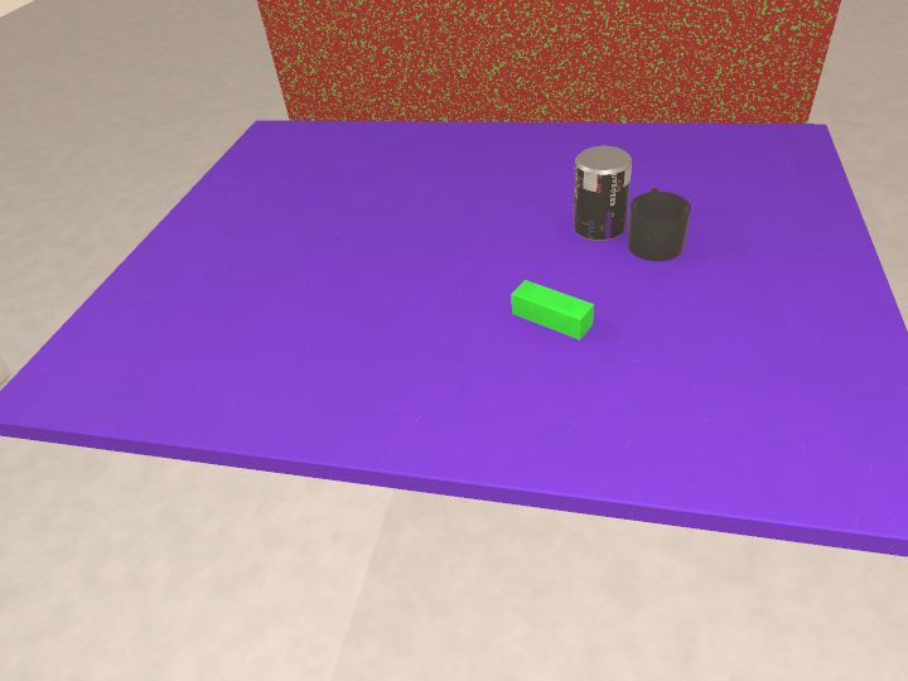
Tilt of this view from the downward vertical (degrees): 47 deg
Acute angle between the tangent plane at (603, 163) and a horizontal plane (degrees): 0 deg
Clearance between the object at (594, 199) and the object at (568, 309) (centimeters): 15.2 cm
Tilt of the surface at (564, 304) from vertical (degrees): 89 deg
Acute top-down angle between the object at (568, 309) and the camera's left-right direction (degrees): 36 deg
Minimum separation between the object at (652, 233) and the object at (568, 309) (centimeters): 14.9 cm
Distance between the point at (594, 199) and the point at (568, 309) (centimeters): 19.1 cm
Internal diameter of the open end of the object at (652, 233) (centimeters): 6.8 cm
